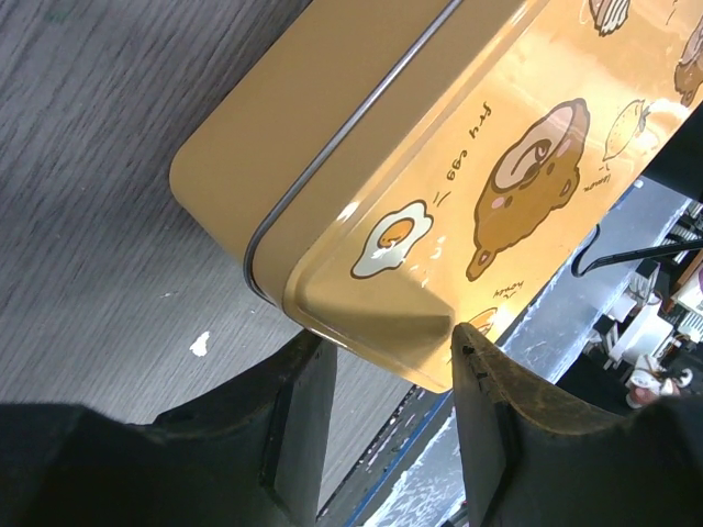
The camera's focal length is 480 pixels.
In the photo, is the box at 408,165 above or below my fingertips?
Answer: above
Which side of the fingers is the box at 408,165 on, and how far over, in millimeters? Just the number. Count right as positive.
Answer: 4
